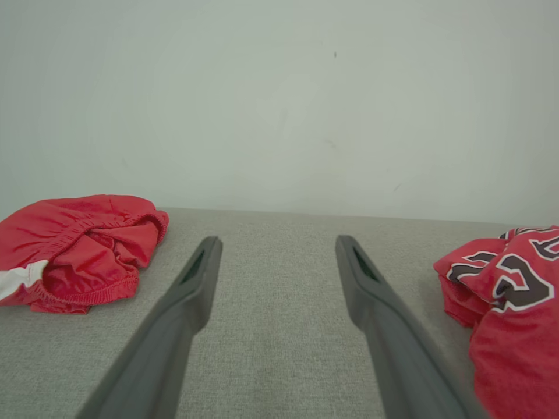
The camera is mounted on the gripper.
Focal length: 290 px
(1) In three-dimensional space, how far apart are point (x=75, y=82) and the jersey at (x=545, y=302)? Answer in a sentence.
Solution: distance from point (x=75, y=82) to the jersey at (x=545, y=302) is roughly 73.4cm
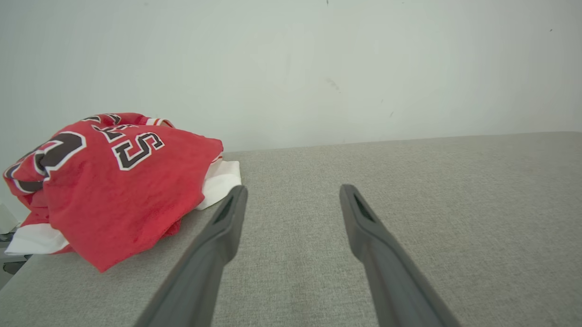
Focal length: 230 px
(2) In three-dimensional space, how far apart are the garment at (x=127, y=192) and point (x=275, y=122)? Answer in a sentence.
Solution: distance from the garment at (x=127, y=192) to point (x=275, y=122) is roughly 44.1cm
